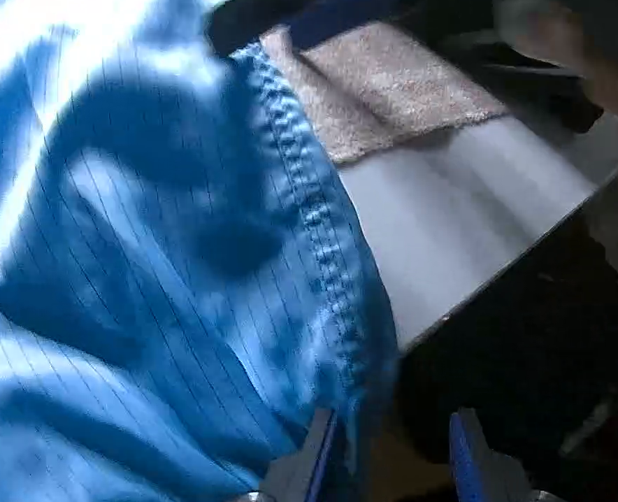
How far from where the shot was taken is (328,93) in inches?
7.40

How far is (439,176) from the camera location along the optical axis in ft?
0.600

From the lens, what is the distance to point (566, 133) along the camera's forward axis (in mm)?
222

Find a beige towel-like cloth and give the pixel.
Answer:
[404, 91]

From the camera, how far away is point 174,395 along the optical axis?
11.1 cm

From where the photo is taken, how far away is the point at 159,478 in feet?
0.323

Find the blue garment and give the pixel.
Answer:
(76, 198)

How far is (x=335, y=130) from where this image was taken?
179mm

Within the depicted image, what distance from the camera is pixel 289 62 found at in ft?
0.625

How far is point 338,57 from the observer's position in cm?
20.2
